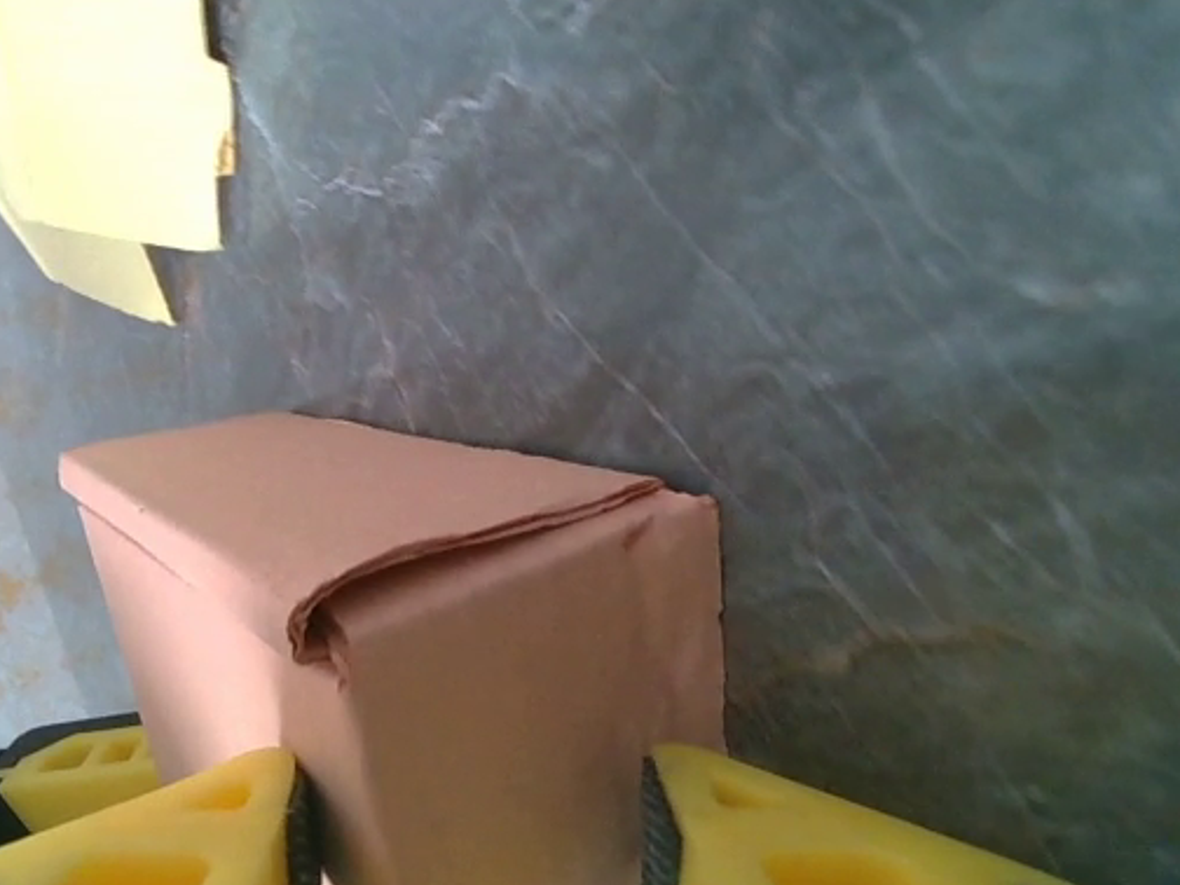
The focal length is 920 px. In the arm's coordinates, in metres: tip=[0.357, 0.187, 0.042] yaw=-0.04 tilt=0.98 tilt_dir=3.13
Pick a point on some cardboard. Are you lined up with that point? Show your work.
Cardboard: pixel (467, 630)
Going straight down, the gripper lands at: (488, 793)
Offset right in the image: about 0.003 m
Offset up in the image: about 0.025 m
Image right, in the arm's axes = (cos(yaw), sin(yaw)) = (cos(-0.04), sin(-0.04)) = (0.999, -0.040)
Image up, in the arm's axes = (-sin(yaw), cos(yaw)) = (0.040, 0.999)
Move = offset right * image right + offset up * image up = 0.003 * (0.999, -0.040) + 0.025 * (0.040, 0.999) = (0.004, 0.025) m
Target = tip + move = (0.357, 0.187) + (0.004, 0.025) = (0.361, 0.212) m
Distance to move = sqrt(0.004^2 + 0.025^2) = 0.025 m
Lined up (within 0.02 m)? 0.025 >= 0.02, so no
